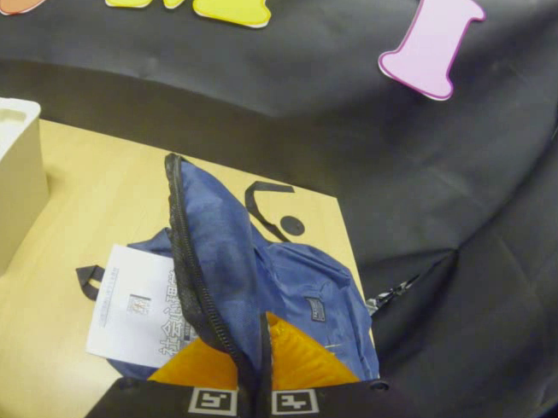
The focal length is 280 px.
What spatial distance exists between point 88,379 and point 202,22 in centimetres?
67.3

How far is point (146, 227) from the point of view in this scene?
450 millimetres

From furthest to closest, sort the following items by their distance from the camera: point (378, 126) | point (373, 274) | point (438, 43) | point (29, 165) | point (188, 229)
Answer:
point (373, 274), point (378, 126), point (438, 43), point (29, 165), point (188, 229)

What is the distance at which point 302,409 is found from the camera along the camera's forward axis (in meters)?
0.060

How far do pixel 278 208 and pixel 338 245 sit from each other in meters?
0.163

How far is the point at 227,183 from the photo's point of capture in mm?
623

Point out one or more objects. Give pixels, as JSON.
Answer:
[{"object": "schoolbag", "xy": [300, 286]}]

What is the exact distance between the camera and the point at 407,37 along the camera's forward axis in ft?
1.289

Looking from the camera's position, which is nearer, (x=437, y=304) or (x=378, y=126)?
(x=378, y=126)

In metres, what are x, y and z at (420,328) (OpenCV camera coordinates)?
(0.481, 0.438, 0.769)

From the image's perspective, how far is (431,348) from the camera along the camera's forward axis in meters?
0.688

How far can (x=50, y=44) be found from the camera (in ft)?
1.239

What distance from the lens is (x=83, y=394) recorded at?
0.204 meters

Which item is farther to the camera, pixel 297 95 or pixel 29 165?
pixel 297 95

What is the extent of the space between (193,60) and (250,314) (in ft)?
1.729

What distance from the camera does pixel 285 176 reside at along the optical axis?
0.688 metres

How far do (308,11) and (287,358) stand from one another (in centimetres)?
55.4

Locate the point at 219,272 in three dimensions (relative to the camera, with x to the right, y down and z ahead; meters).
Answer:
(-0.028, 0.034, 0.128)
